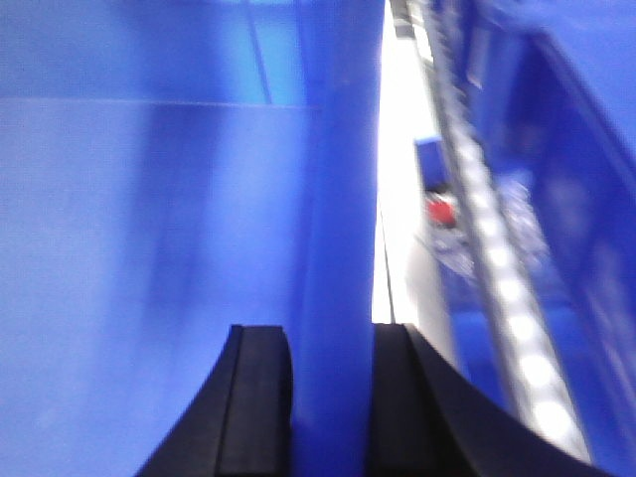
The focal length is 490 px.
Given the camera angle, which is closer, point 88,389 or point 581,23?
point 88,389

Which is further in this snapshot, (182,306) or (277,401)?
(182,306)

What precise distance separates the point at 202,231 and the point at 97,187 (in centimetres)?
7.5

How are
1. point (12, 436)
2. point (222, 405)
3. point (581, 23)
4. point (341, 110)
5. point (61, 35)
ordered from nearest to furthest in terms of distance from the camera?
1. point (222, 405)
2. point (341, 110)
3. point (12, 436)
4. point (61, 35)
5. point (581, 23)

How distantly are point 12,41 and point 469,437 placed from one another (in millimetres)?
331

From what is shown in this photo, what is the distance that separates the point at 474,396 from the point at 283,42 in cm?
25.2

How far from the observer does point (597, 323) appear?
34.4 centimetres

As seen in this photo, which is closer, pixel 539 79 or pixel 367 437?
pixel 367 437

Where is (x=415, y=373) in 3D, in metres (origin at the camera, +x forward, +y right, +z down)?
(0.093, 0.019, 0.029)

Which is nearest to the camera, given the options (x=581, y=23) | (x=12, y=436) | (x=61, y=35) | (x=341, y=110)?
(x=341, y=110)

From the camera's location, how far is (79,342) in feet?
0.896

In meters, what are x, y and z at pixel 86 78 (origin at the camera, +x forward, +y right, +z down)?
(0.322, -0.150, -0.094)

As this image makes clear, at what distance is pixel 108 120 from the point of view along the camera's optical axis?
332 millimetres

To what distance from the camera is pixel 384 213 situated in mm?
391

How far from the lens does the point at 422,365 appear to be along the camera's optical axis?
9.3 cm

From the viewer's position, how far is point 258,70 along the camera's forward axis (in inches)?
12.20

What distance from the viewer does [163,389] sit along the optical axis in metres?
0.260

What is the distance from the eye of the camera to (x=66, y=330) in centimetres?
27.7

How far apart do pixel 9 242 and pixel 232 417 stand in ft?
0.929

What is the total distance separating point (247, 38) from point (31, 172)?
166 mm

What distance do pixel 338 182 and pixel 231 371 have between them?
0.174ft

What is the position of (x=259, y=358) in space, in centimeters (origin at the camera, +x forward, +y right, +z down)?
(9.4, -1.1, 2.6)

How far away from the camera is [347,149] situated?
0.424 ft
